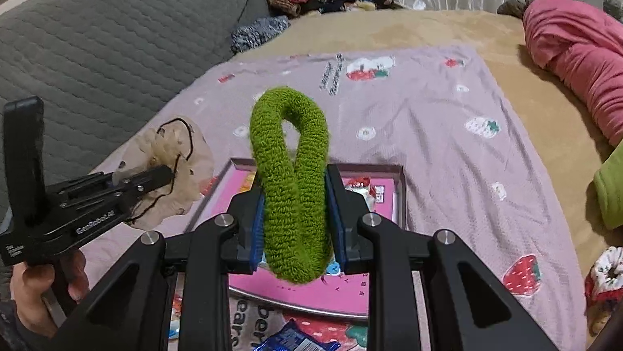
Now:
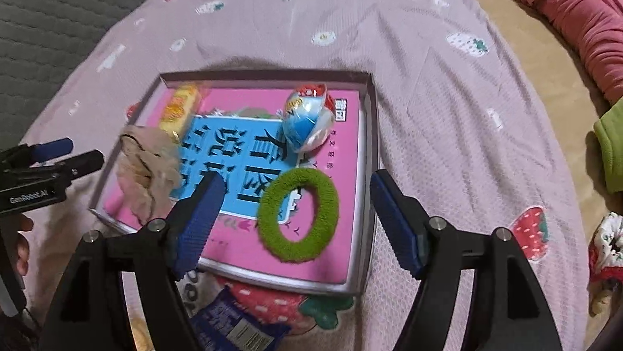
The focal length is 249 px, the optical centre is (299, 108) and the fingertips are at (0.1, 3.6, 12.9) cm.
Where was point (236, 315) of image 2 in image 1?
[301, 337]
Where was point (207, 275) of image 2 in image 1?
[277, 313]
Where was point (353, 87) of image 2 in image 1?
[389, 176]
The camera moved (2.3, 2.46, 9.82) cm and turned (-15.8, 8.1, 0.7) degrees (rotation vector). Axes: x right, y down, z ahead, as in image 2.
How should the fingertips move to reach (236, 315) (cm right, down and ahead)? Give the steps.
In image 1: (301, 337)
Lens distortion: too large to triangulate
Depth ≈ 13.4 cm
Right of the camera ≈ -4.7 cm
Down from the camera ≈ 15.7 cm
Offset = (right, down, depth) - fingertips = (-4.7, 15.7, 13.4) - (0.1, 3.6, 12.9) = (-4.8, 12.1, 0.5) cm
Would closing now pinch that exact spot? no
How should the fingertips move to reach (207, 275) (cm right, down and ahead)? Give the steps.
In image 1: (277, 313)
Lens distortion: too large to triangulate
Depth ≈ 17.6 cm
Right of the camera ≈ -8.3 cm
Down from the camera ≈ 15.1 cm
Offset = (right, down, depth) - fingertips = (-8.3, 15.1, 17.6) - (0.1, 3.6, 12.9) = (-8.4, 11.5, 4.7) cm
Would closing now pinch that exact spot? no
